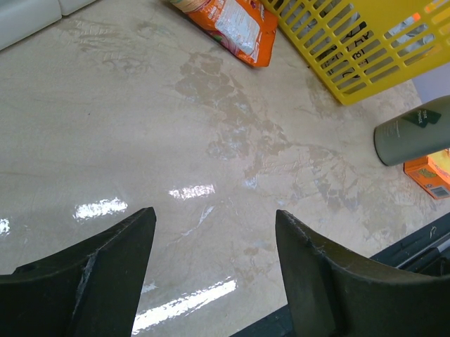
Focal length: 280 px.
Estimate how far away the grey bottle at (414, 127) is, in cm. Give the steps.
True size ≈ 7.4 cm
Opposite edges: (409, 111), (423, 155)
Size in pixels = sqrt((423 - 409)^2 + (155 - 111)^2) = 46 px
Distance = focal length * true size / size in pixels = 280 * 7.4 / 46 = 45.0 cm
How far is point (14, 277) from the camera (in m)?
0.062
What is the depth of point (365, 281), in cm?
5.5
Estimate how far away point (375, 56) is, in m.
0.381
